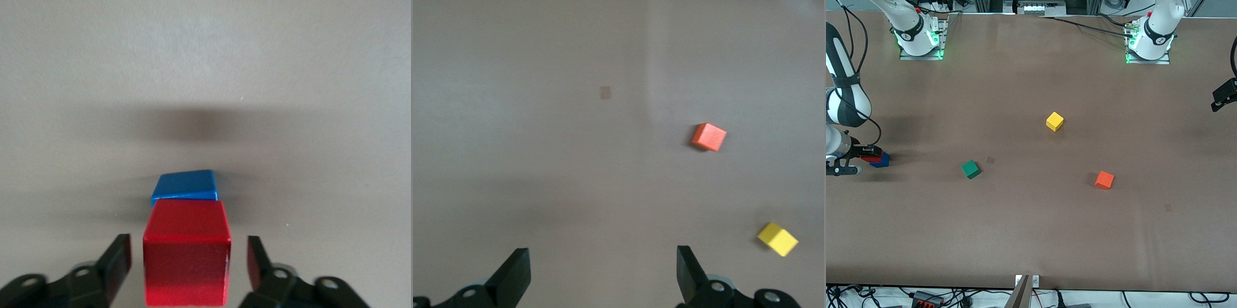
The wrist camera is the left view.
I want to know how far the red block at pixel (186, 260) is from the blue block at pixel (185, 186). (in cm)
6.7

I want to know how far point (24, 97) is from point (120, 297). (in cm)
21.7

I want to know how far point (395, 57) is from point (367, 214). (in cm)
14.9

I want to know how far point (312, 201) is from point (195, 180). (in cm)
12.1

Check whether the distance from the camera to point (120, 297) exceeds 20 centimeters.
Yep

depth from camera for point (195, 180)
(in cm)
20.5

